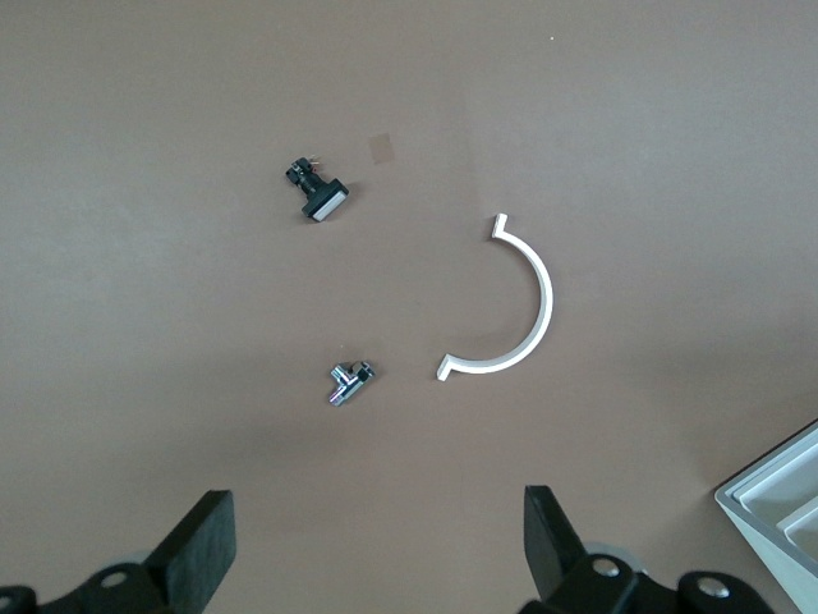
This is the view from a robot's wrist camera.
Prompt: Determine if the end effector, advanced 25 inches along its pointing direction, would still be short of the white curved strip. Return a boolean.
Response: false

Prompt: Is the closest approach of the TCP's axis to the white curved strip within 1 inch? Return a boolean.
Response: false

